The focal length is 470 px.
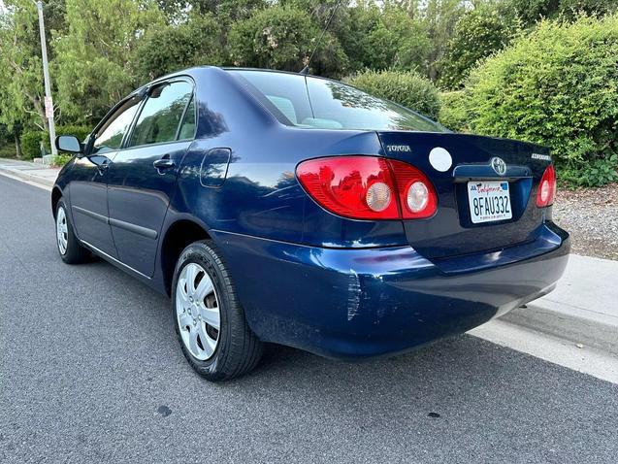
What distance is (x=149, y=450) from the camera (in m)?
1.89

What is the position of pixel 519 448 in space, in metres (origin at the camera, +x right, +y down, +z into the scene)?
(0.85, 0.87, 1.90)

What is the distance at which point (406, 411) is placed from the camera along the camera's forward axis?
85.2 inches

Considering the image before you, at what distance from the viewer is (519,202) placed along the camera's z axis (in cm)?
227

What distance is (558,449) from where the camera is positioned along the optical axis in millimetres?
1896

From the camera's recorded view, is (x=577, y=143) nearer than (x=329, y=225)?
No

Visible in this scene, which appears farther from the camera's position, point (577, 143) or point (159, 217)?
point (577, 143)

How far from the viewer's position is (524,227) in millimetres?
2286

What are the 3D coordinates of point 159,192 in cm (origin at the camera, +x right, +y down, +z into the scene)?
(-84, -22, 265)

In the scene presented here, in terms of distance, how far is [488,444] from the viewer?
193 centimetres

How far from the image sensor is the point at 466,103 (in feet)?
26.8

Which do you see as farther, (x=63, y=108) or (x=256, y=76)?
(x=63, y=108)

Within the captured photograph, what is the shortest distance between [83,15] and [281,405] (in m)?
21.7

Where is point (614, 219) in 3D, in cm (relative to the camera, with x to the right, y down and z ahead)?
(339, -13, 523)

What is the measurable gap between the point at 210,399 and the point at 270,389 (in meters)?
0.29

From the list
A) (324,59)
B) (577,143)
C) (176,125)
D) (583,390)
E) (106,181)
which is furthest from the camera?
(324,59)

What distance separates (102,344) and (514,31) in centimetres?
1859

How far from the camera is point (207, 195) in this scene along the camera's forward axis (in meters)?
2.25

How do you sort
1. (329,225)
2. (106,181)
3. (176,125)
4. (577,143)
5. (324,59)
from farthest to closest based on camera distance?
(324,59) → (577,143) → (106,181) → (176,125) → (329,225)

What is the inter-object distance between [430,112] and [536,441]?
24.4 feet

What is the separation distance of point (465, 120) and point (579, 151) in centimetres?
262

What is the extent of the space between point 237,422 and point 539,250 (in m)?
1.62

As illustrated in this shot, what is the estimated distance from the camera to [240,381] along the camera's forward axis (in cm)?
241
